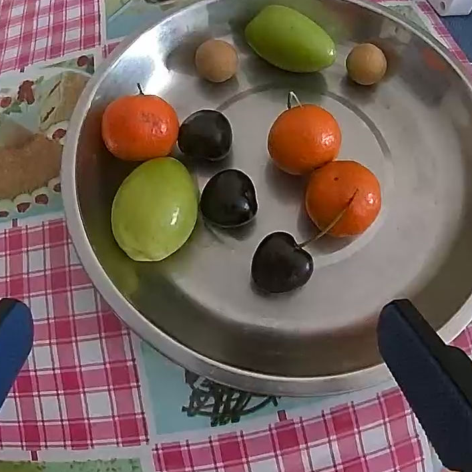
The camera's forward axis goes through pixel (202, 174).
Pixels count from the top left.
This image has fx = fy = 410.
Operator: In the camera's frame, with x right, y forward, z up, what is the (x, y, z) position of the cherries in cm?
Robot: 3.5, 17.4, -3.4
